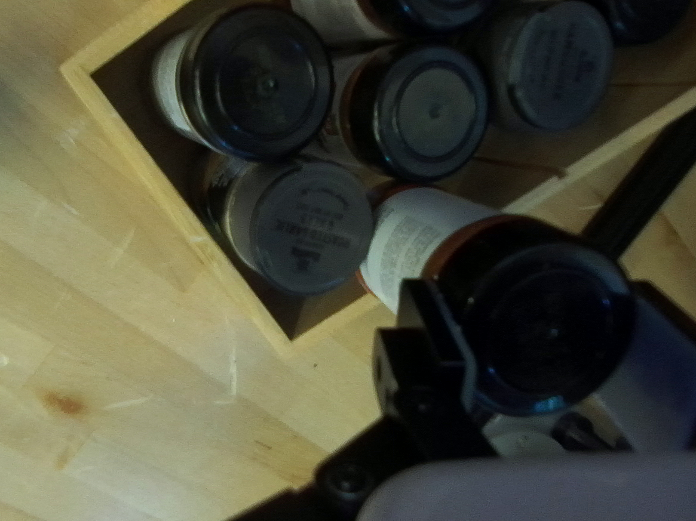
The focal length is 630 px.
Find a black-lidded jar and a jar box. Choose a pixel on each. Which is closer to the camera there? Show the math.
Black-lidded jar: at (406, 122), depth ≈ 19.9 cm
Jar box: at (673, 72), depth ≈ 26.5 cm
Compare the depths: 19.9 < 26.5
Answer: black-lidded jar
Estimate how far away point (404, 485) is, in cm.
9.3
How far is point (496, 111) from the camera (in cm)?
21.7
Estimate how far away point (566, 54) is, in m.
0.209
